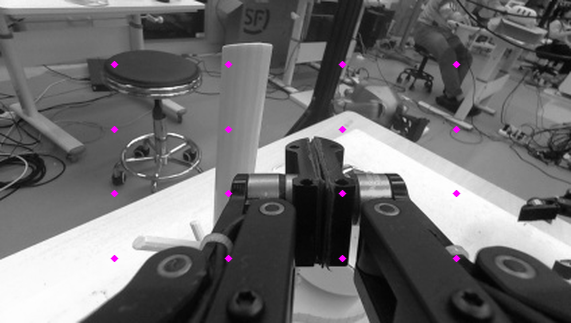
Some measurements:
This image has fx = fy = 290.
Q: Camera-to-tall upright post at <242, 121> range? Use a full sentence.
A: The tall upright post at <242, 121> sits 13.2 centimetres from the camera.
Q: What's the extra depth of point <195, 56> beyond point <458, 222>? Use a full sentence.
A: Relative to the camera, point <195, 56> is deeper than point <458, 222> by 212.1 centimetres.
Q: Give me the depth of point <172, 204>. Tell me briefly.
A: Point <172, 204> lies at roughly 37.8 centimetres from the camera.
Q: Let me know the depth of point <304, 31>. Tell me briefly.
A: Looking through the camera, point <304, 31> is about 227.8 centimetres away.
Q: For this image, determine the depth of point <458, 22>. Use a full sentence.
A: The estimated depth of point <458, 22> from the camera is 262.4 centimetres.
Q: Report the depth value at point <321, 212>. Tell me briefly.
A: Point <321, 212> lies at roughly 8.8 centimetres from the camera.
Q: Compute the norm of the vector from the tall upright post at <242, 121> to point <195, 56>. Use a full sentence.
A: distance from the tall upright post at <242, 121> to point <195, 56> is roughly 272.8 centimetres
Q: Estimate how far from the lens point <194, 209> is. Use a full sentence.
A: The estimated depth of point <194, 209> from the camera is 37.7 centimetres.
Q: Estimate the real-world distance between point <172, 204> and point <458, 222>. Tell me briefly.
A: The estimated distance from point <458, 222> to point <172, 204> is 43.0 centimetres.
